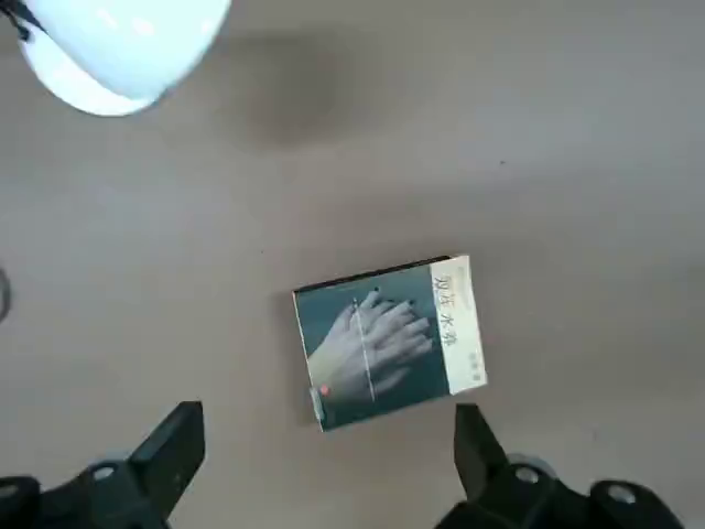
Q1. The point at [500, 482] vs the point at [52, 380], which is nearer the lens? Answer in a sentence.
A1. In the depth comparison of the point at [500, 482] and the point at [52, 380], the closer one is the point at [500, 482].

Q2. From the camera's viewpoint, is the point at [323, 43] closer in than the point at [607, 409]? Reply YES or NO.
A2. YES

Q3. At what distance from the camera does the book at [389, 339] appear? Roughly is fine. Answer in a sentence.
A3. The z-distance from the camera to the book at [389, 339] is 0.49m.

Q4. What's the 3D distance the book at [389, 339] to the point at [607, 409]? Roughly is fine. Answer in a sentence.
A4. The vector from the book at [389, 339] to the point at [607, 409] has a length of 0.34m.

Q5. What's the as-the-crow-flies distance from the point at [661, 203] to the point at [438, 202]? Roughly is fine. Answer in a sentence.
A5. The point at [661, 203] and the point at [438, 202] are 0.30m apart.

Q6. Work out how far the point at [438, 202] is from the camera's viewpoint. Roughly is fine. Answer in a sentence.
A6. The point at [438, 202] sits 0.50m from the camera.

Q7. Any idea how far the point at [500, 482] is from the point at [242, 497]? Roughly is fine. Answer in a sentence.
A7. The estimated distance from the point at [242, 497] to the point at [500, 482] is 0.50m.

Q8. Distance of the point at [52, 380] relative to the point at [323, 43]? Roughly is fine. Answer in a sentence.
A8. Between the point at [323, 43] and the point at [52, 380], the distance is 0.46m.

